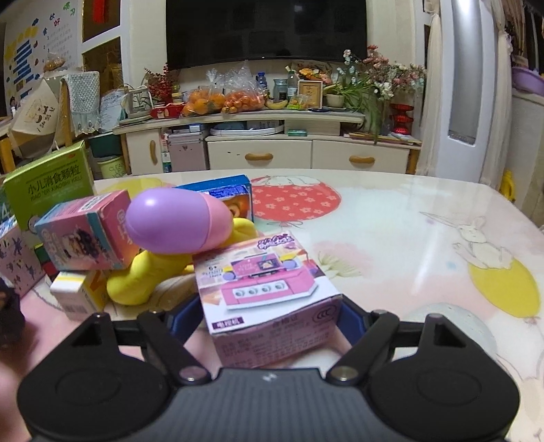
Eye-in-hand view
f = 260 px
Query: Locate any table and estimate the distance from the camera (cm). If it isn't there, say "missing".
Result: (408,221), 28.9 cm
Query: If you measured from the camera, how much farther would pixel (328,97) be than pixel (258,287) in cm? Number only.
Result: 116.9
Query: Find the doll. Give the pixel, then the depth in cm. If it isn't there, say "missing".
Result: missing
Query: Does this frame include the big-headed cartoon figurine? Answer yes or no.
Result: no
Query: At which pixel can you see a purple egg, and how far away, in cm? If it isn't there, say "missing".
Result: (174,224), 13.3 cm
